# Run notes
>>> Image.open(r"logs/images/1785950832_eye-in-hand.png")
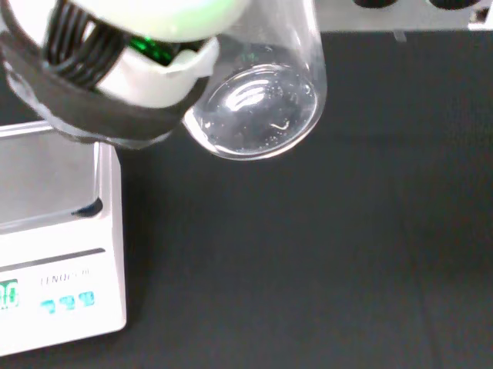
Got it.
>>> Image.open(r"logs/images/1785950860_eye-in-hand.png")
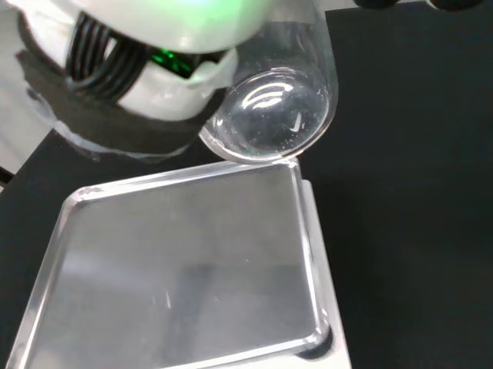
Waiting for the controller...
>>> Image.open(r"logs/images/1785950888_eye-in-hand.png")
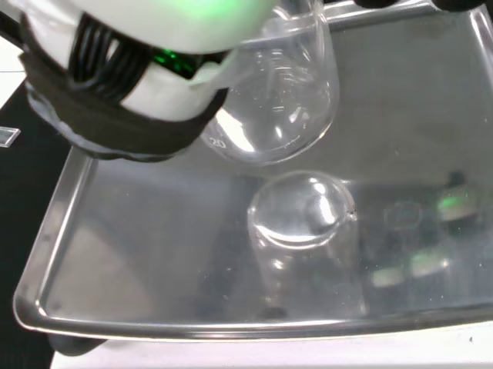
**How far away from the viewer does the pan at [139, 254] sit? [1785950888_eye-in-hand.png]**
roughly 18.7 cm

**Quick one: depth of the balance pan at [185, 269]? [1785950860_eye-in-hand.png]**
roughly 30.9 cm

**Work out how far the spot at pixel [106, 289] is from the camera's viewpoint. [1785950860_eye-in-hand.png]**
roughly 31.1 cm

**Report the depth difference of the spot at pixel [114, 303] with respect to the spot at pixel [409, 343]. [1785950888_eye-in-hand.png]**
roughly 2.5 cm

